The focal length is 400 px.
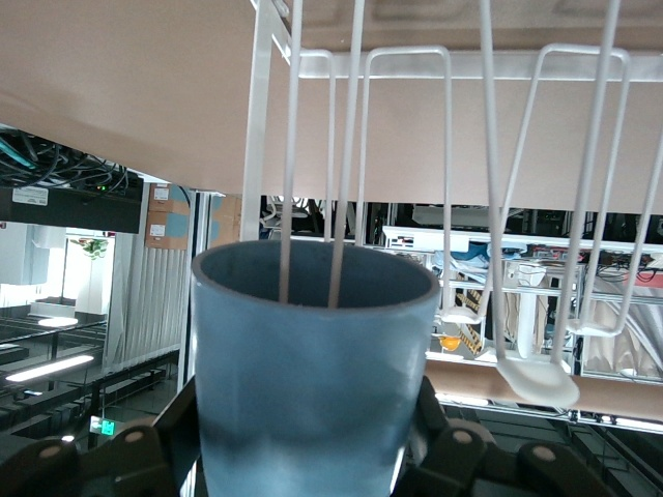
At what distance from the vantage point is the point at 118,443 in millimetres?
106

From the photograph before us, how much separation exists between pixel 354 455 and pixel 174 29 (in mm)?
241

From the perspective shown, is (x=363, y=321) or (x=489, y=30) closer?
(x=363, y=321)

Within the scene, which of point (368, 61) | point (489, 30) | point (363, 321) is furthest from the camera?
point (368, 61)

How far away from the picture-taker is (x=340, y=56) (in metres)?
0.24

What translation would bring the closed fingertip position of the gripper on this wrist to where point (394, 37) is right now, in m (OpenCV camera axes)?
(0.043, -0.181, 0.056)

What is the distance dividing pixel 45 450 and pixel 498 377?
15.1 cm

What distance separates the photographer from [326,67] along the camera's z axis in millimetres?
246

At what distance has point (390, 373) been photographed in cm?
10.0

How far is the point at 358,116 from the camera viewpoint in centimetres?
35.5

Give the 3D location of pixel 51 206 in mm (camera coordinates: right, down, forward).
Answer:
(-500, -82, 702)

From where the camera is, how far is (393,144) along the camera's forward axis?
427mm

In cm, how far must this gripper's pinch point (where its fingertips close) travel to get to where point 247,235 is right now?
8.3

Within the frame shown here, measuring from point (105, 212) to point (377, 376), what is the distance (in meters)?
0.83

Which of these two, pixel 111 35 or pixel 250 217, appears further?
pixel 111 35

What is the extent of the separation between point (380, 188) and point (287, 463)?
622mm

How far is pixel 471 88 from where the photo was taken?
275mm

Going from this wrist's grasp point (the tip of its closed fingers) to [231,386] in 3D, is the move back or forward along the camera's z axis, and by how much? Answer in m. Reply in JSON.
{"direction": "back", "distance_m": 0.064}

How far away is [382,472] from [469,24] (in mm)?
207

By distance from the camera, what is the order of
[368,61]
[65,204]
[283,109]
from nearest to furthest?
[368,61], [283,109], [65,204]

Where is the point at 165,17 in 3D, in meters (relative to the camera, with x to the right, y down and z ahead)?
(-0.093, -0.129, 0.218)

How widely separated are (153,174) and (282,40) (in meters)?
0.60

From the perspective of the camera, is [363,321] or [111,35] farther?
[111,35]

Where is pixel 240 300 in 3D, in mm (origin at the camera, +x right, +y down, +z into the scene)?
(-22, 11, 92)

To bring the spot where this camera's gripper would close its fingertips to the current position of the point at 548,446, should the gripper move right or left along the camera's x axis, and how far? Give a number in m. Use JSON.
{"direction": "right", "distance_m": 0.065}

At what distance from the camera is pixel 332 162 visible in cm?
40.9

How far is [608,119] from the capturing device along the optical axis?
0.31 m
